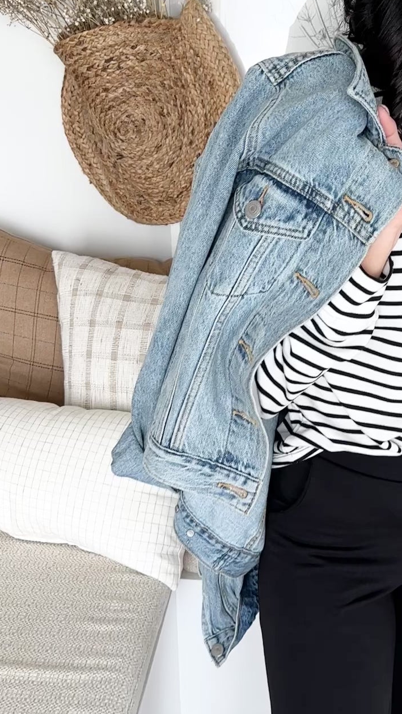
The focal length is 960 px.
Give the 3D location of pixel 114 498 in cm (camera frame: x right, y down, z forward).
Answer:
(-13, 22, 147)

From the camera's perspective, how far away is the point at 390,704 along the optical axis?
42.8 inches

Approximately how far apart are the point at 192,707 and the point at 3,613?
0.43m

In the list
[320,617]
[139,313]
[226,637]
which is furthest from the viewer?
[139,313]

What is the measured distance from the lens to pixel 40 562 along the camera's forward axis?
148 centimetres

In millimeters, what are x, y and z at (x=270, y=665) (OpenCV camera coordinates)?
(81, 359, 1101)

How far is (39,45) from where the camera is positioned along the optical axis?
6.00 ft

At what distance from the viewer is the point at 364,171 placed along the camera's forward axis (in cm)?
87

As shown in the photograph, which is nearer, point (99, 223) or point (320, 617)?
point (320, 617)

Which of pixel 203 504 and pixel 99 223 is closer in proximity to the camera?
pixel 203 504

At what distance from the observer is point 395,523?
102cm

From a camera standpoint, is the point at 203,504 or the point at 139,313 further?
the point at 139,313

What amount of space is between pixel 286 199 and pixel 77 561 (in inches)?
32.0

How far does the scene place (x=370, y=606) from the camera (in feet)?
3.42

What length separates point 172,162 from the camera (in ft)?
5.60

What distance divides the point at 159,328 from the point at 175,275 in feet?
0.21

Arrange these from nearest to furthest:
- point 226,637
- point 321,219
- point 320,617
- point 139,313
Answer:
point 321,219 < point 320,617 < point 226,637 < point 139,313

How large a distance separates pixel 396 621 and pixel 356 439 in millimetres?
262

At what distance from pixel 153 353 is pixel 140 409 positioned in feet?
0.25

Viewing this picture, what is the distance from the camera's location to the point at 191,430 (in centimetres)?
96

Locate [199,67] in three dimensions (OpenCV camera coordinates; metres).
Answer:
(0.00, -0.49, 1.65)

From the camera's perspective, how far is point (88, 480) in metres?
1.47

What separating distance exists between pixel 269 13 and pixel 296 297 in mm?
927
